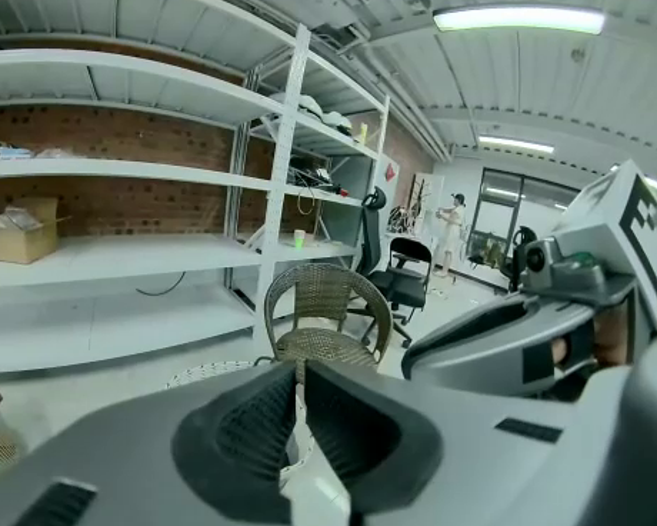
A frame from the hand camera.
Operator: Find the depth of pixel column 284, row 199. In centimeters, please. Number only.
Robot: 197
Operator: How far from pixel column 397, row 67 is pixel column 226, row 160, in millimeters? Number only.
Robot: 2485
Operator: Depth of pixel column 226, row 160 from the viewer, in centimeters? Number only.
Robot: 143
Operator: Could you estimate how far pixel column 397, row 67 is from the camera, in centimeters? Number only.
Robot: 214
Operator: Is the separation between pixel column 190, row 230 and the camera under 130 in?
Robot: yes
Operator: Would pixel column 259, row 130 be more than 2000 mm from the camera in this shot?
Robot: no
